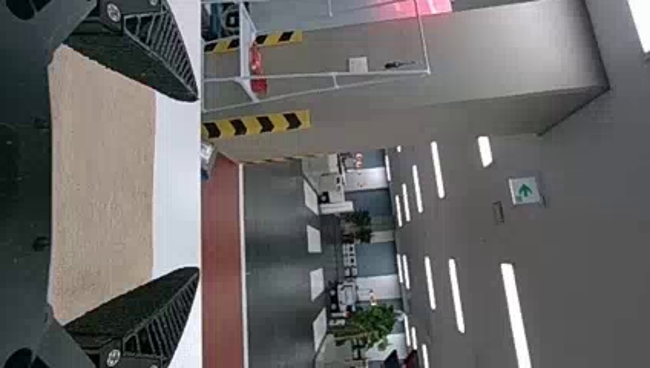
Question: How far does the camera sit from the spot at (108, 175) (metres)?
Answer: 0.35

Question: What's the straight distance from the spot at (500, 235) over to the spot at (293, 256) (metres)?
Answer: 2.98

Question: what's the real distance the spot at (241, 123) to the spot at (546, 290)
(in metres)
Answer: 3.01

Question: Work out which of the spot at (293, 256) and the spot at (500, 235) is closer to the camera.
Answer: spot at (500, 235)

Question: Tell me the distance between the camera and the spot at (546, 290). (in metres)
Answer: 2.99

